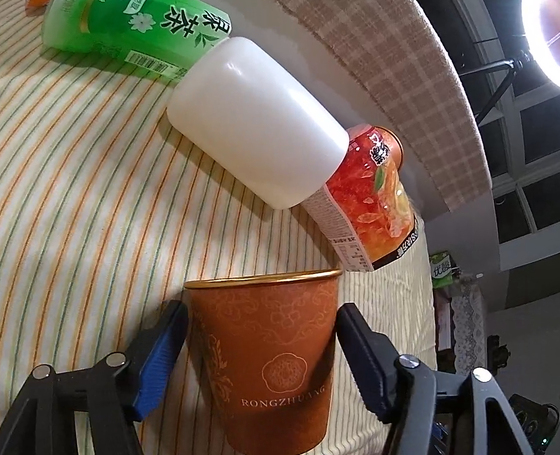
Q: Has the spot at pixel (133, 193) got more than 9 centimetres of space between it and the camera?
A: Yes.
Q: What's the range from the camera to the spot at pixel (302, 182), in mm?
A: ~150 millimetres.
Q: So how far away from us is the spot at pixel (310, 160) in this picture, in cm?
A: ~14.4 centimetres.
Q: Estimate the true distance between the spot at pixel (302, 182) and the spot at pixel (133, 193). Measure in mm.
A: ~91 millimetres.
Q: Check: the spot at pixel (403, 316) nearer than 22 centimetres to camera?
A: No.
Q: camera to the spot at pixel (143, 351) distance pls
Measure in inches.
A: ~2.9 inches.
